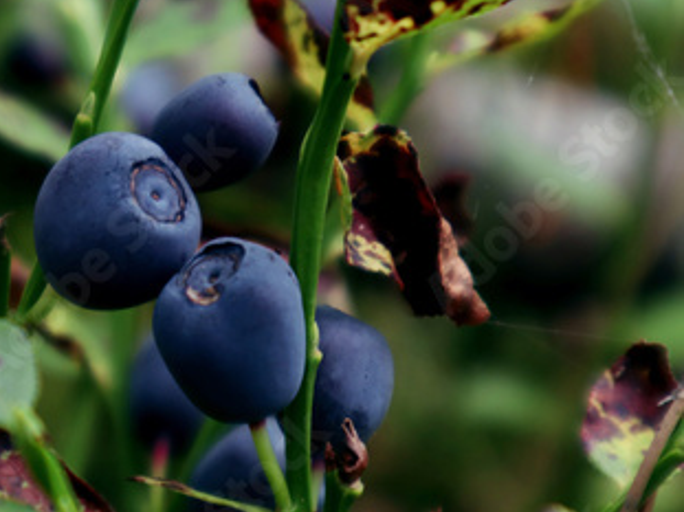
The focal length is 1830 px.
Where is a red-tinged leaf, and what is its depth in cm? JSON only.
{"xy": [405, 227], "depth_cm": 8.9}
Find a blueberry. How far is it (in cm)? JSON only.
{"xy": [234, 330], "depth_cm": 8.6}
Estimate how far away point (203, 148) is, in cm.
9.7
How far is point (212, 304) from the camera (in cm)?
8.7
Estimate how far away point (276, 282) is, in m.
0.085
